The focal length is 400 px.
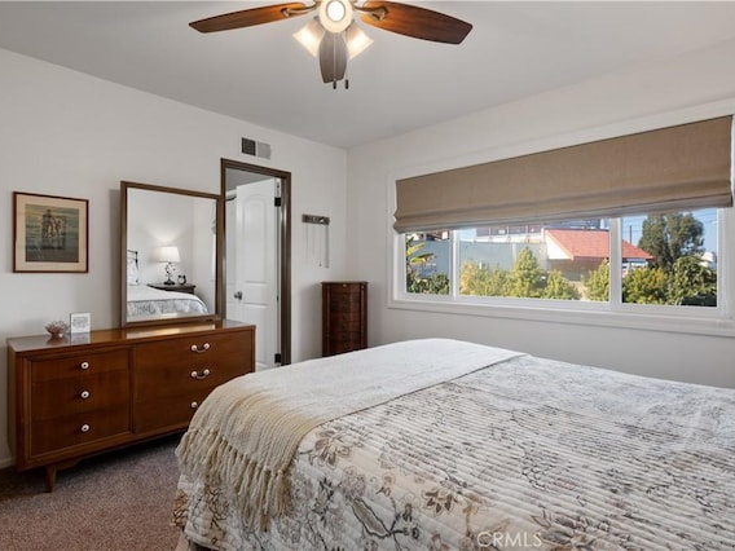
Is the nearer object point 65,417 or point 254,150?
point 65,417

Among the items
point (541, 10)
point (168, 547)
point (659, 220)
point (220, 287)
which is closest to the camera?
point (168, 547)

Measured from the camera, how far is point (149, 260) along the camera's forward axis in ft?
9.36

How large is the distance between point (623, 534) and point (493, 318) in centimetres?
255

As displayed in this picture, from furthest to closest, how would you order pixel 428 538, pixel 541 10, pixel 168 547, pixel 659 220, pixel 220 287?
pixel 220 287 → pixel 659 220 → pixel 541 10 → pixel 168 547 → pixel 428 538

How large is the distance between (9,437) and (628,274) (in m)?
3.98

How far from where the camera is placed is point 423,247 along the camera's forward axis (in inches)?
151

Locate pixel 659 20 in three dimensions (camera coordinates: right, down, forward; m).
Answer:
(1.50, -1.32, 2.11)

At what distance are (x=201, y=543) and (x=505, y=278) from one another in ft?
9.00

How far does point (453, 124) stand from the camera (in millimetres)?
3457

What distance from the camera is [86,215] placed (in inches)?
102

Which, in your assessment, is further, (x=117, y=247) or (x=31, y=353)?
(x=117, y=247)

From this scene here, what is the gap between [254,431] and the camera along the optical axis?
50.3 inches

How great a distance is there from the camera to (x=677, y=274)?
2557 mm

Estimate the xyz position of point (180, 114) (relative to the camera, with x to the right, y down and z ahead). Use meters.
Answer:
(-1.45, -1.25, 3.04)

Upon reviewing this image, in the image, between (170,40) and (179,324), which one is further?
(179,324)

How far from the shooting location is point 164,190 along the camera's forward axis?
2890mm

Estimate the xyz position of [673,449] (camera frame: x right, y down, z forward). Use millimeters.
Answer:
(829, 472, 1113)

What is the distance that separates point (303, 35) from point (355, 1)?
0.28 m

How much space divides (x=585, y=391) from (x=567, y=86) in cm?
223

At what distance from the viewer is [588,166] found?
276cm

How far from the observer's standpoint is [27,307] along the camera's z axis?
237 centimetres

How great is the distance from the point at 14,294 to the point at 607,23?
3669 millimetres
